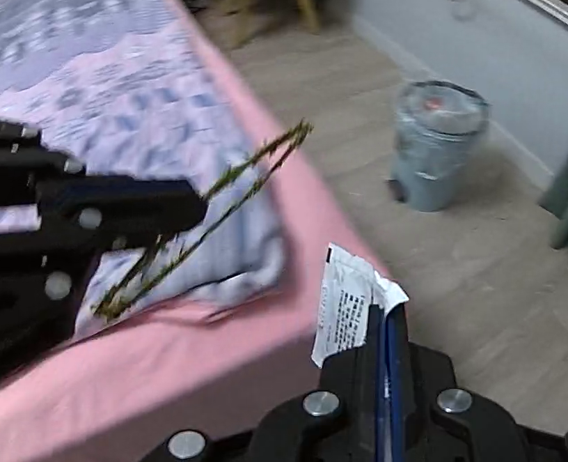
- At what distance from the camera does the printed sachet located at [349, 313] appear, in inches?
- 5.2in
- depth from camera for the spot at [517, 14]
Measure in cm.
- 103.7cm
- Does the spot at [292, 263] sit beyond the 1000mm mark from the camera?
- Nope
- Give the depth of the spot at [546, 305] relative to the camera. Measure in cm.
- 98.8cm
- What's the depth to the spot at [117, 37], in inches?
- 39.7in
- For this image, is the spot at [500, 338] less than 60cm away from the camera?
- Nope
